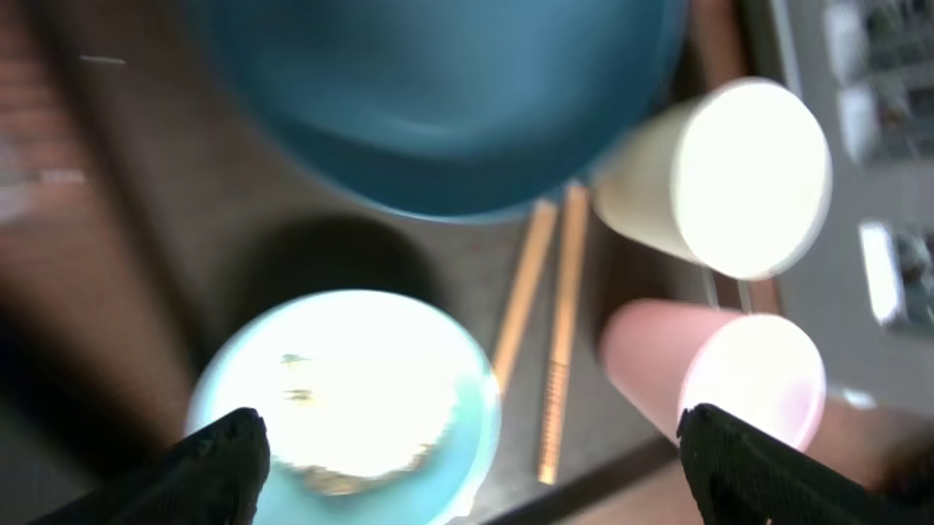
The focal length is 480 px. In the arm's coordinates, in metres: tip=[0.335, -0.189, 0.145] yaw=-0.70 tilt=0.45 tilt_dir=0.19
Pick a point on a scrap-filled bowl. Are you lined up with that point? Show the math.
Scrap-filled bowl: pixel (397, 363)
Where the gripper would land: (390, 314)
Gap right in the picture ≈ 0.006 m
Gap up in the picture ≈ -0.030 m
Picture right, in the arm's axes = (cos(yaw), sin(yaw)) = (cos(-0.70), sin(-0.70)) = (0.765, -0.644)
Picture up, in the arm's axes = (-sin(yaw), cos(yaw)) = (0.644, 0.765)
Move = gap right × picture right + gap up × picture up = 0.006 × (0.765, -0.644) + (-0.030) × (0.644, 0.765) = (-0.015, -0.027) m
New position = tip + move = (0.335, -0.189) + (-0.015, -0.027) = (0.320, -0.216) m
Distance to move = √((-0.015)² + (-0.027)²) = 0.031 m
Lined up (within 0.02 m)? 0.031 ≥ 0.02, so no
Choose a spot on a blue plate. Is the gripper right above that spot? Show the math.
Blue plate: pixel (448, 102)
Where the gripper would land: (390, 314)
Gap right in the picture ≈ 0.034 m
Gap up in the picture ≈ 0.098 m
Picture right, in the arm's axes = (cos(yaw), sin(yaw)) = (cos(-0.70), sin(-0.70)) = (0.765, -0.644)
Picture up, in the arm's axes = (-sin(yaw), cos(yaw)) = (0.644, 0.765)
Move = gap right × picture right + gap up × picture up = 0.034 × (0.765, -0.644) + 0.098 × (0.644, 0.765) = (0.089, 0.053) m
New position = tip + move = (0.335, -0.189) + (0.089, 0.053) = (0.424, -0.136) m
Distance to move = √(0.089² + 0.053²) = 0.104 m
Lined up (within 0.02 m)? 0.104 ≥ 0.02, so no
